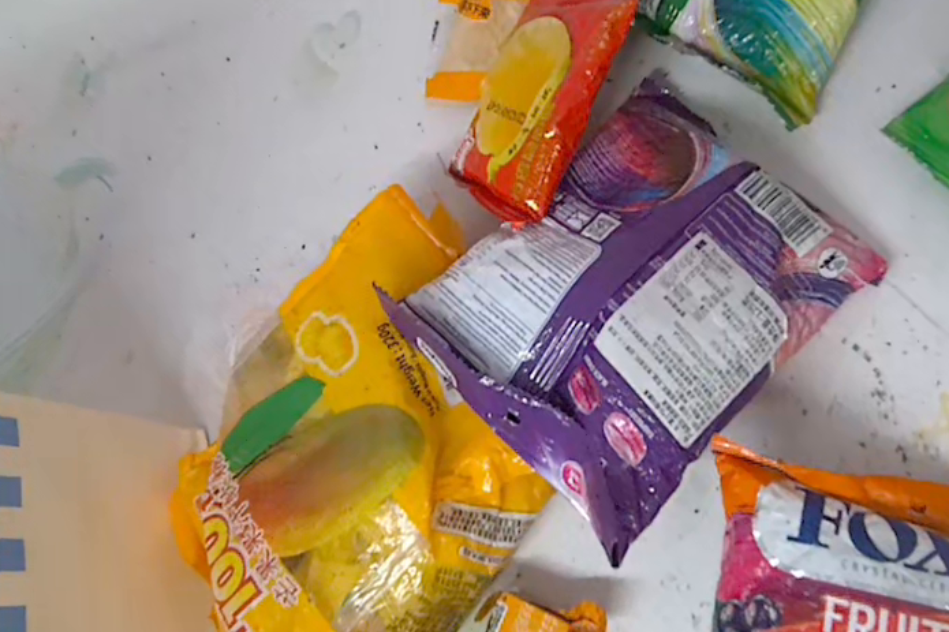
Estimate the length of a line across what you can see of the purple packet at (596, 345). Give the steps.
Real span ≈ 13.7 cm
Edges: (500, 434), (776, 181)
Apparent span = sqrt((776 - 500)^2 + (434 - 181)^2) = 374 px
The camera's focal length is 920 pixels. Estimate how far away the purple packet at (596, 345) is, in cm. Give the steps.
Depth = focal length * real span / apparent span = 920 * 13.7 / 374 = 33.7 cm
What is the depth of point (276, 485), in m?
0.361
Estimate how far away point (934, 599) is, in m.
0.278
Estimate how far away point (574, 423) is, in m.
0.323
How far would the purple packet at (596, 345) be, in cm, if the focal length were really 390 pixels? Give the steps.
Depth = focal length * real span / apparent span = 390 * 13.7 / 374 = 14.3 cm
